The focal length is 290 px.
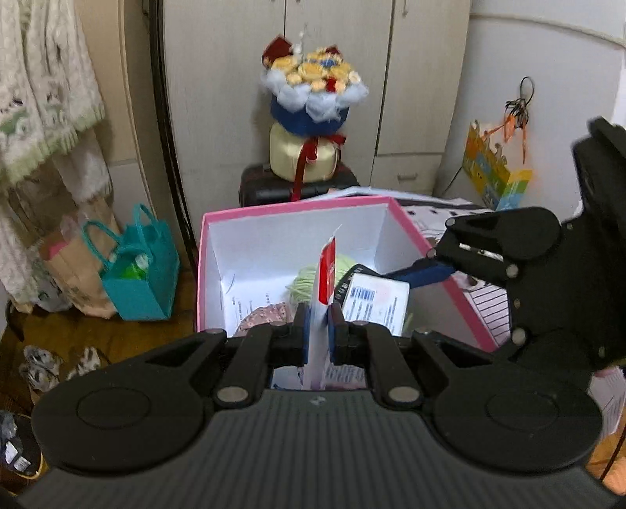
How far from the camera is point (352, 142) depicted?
1000mm

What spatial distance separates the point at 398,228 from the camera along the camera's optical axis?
1.004 feet

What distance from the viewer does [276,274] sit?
13.76 inches

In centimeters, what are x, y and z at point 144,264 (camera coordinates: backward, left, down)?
(-80.0, 53.7, 7.3)

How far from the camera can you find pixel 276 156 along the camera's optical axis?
786mm

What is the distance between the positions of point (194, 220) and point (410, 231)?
91.6cm

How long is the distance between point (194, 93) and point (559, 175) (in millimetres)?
1095

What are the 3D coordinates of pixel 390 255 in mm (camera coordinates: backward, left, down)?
(-330, -86, 16)

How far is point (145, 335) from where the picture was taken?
0.956m

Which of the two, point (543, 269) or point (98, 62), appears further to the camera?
point (98, 62)

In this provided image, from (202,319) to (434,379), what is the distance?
0.560 ft

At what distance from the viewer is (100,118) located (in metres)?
0.647

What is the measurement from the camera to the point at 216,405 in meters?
0.056

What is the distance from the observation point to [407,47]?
2.635 feet

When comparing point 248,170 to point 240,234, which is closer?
point 240,234

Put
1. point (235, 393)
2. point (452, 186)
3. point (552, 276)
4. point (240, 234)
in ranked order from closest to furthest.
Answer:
point (235, 393), point (552, 276), point (240, 234), point (452, 186)

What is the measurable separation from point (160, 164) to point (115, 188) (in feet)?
0.704

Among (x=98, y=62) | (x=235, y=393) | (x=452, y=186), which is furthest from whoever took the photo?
(x=452, y=186)

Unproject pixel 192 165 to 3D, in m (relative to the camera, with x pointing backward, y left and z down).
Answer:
(-0.878, 0.406, -0.250)

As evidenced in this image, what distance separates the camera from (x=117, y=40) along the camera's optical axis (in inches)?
23.49

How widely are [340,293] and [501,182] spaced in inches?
29.03

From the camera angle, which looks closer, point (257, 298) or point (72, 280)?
point (257, 298)

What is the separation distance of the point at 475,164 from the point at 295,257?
81.3 centimetres
